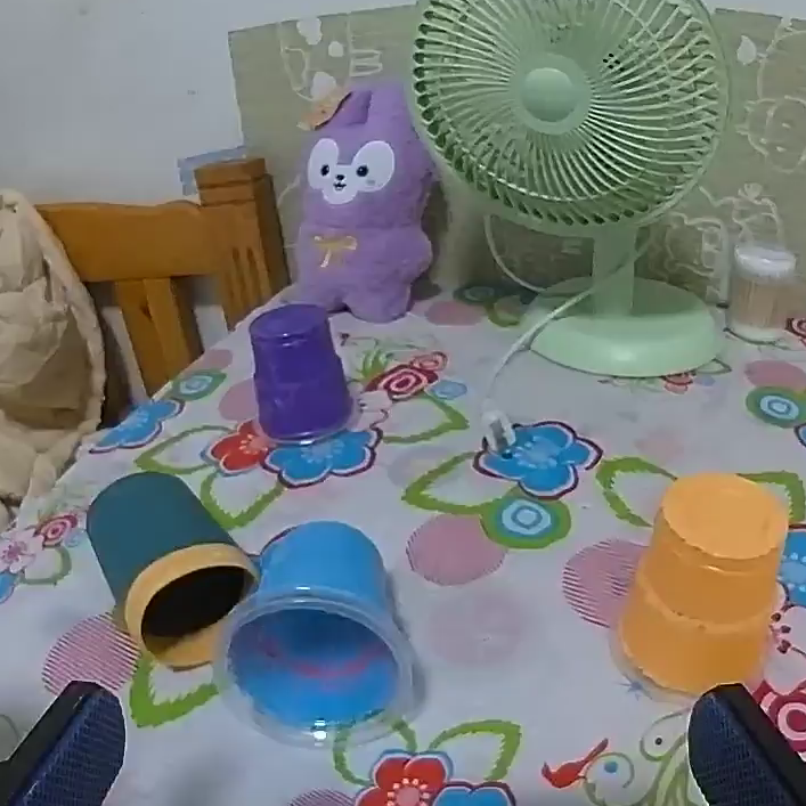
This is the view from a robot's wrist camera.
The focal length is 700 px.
**Question:** Which statement about distance from the camera is true: the purple cup seen at x=295, y=372 is nearer or the orange cup seen at x=707, y=594 is nearer?
**Answer:** The orange cup is nearer.

**Question:** With view-space z negative in front of the camera, would the orange cup seen at x=707, y=594 or the green desk fan have a z of greater magnitude? Answer the orange cup seen at x=707, y=594 or the green desk fan.
**Answer:** The green desk fan.

**Question:** If the wrist camera were rolled a half turn about its viewing axis before the shot, which side of the green desk fan would the purple cup seen at x=295, y=372 appear on, right or left?
**Answer:** Right.

**Question:** Would pushing the orange cup seen at x=707, y=594 toward the purple cup seen at x=295, y=372 send it rightward in this image?
**Answer:** No.

**Question:** If the orange cup seen at x=707, y=594 is handed over to where the green desk fan sits, which way does it travel in the image, left or right?
**Answer:** Left.

**Question:** Taking image rows numbered from the bottom, is the row of the purple plush toy minus the row of the orange cup seen at x=707, y=594 negative or positive?
**Answer:** Positive.

